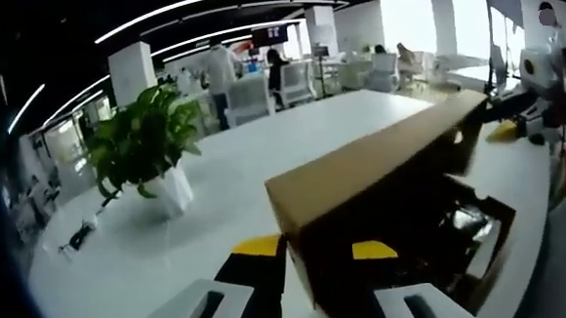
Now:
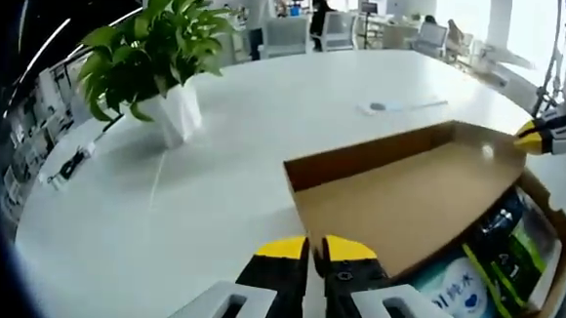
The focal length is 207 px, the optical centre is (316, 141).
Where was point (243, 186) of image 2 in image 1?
[237, 237]
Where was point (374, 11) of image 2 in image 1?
[325, 54]
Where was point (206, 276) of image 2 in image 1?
hidden
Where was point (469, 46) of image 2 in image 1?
[422, 63]
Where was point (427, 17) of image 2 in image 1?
[377, 47]
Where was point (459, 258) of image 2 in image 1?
hidden
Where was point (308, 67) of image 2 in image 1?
[274, 130]
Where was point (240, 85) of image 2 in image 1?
[217, 156]
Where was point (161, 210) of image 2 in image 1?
[179, 264]
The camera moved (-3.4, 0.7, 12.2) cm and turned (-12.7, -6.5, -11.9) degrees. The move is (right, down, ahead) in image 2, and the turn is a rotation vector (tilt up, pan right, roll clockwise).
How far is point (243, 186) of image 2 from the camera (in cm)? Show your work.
Match in image 1: (237, 237)
Lens distortion: too large to triangulate
Depth ~ 29.4 cm
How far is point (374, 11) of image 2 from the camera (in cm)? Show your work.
Match in image 1: (325, 54)
Lens distortion: too large to triangulate
Depth ~ 287.4 cm
